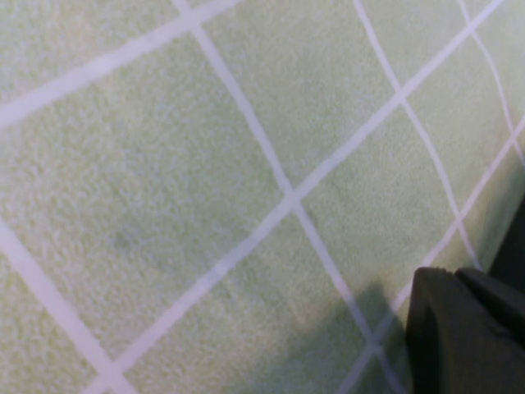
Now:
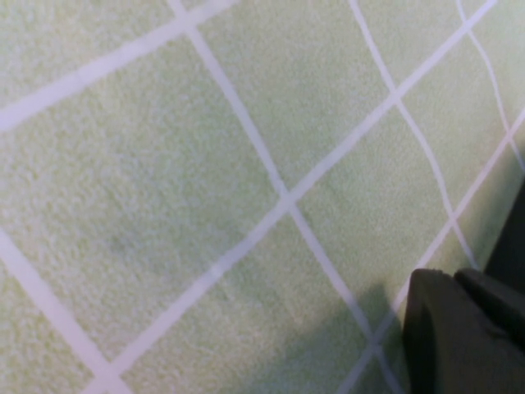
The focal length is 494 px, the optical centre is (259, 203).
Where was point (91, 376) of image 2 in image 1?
[94, 373]
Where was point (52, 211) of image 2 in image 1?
[57, 206]
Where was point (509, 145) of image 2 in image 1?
[513, 147]
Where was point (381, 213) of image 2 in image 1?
[386, 213]
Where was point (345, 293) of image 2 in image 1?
[346, 292]
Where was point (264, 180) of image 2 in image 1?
[269, 178]
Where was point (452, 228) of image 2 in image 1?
[458, 229]
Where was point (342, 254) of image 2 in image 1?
[346, 254]
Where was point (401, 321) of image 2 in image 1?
[403, 320]
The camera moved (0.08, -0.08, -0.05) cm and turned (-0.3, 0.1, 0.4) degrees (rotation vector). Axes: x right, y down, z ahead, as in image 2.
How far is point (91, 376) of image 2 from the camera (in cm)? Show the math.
Match in image 1: (94, 373)
Lens distortion: small
With the camera's turn undone = (94, 373) rotated by (0.3, -0.1, -0.4) degrees = (95, 371)
Parallax in y = 371 - 376 = -5 px, too small to triangulate
Depth ≈ 7.5 cm
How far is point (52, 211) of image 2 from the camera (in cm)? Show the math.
Match in image 1: (57, 206)
Lens distortion: small
With the camera's turn undone = (57, 206) rotated by (0.3, -0.1, -0.4) degrees = (56, 205)
Parallax in y = 205 - 211 = -6 px, too small to triangulate
Depth ≈ 7.3 cm
